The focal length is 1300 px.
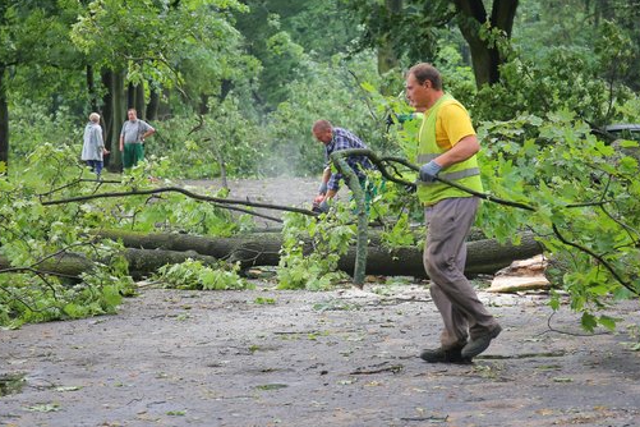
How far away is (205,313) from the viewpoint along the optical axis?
489 inches

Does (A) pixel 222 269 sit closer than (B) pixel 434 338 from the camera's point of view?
No

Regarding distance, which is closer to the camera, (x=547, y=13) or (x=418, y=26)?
(x=418, y=26)

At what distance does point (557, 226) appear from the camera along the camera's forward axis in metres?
8.54

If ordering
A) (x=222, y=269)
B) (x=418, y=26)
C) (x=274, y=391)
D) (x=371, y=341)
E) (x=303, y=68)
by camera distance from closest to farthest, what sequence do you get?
(x=274, y=391), (x=371, y=341), (x=222, y=269), (x=418, y=26), (x=303, y=68)

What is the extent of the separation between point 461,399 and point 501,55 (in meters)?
14.3

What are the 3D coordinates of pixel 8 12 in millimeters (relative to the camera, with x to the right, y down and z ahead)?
(-7673, -4960, 32255)

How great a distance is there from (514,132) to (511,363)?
6.37ft

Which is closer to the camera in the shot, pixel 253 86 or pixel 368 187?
pixel 368 187

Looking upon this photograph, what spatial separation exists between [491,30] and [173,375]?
46.2 feet

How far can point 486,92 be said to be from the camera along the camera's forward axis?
60.7ft

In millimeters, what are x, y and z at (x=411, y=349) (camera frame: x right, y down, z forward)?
(665, 983, 9381)

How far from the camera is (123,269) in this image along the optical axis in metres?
13.8

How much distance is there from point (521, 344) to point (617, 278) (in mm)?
1206

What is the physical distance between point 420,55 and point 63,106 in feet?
102

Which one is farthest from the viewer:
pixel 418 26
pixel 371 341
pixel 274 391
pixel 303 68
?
pixel 303 68

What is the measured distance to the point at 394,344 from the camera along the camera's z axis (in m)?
9.71

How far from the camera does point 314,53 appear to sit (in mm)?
61726

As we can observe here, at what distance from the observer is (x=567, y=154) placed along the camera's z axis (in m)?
8.72

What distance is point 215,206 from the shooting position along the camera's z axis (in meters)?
16.1

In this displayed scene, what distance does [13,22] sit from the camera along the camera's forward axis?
33.4 metres

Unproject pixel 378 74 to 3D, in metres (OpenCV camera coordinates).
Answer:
(1.85, -4.36, 40.70)

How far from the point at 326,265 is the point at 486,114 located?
5.24 meters
